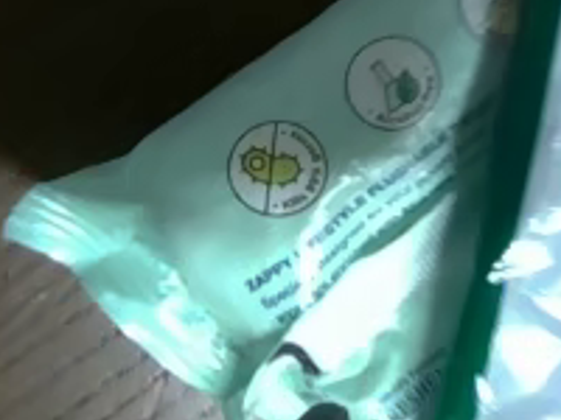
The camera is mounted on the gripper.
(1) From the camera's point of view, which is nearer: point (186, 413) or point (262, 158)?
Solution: Point (262, 158)
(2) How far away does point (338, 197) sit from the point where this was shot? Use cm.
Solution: About 12.2 centimeters
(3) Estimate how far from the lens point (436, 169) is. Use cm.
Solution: About 12.1 centimeters
